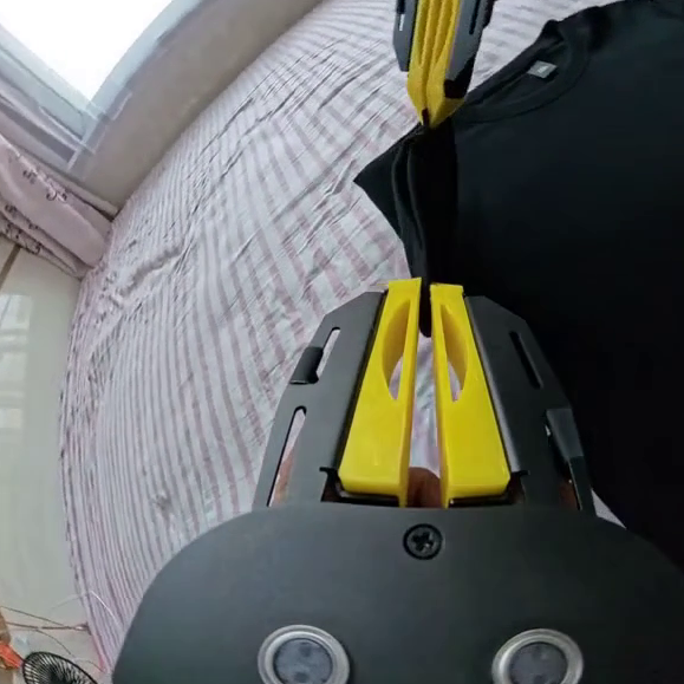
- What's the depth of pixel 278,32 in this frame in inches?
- 53.5 inches
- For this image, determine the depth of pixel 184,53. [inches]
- 52.8 inches
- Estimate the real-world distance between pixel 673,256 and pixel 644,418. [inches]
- 6.2 inches
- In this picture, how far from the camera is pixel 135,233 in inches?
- 52.8 inches
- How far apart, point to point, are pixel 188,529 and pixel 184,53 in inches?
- 85.4 inches
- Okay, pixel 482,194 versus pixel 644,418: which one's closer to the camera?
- pixel 644,418
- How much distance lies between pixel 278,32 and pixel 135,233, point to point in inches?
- 53.0 inches
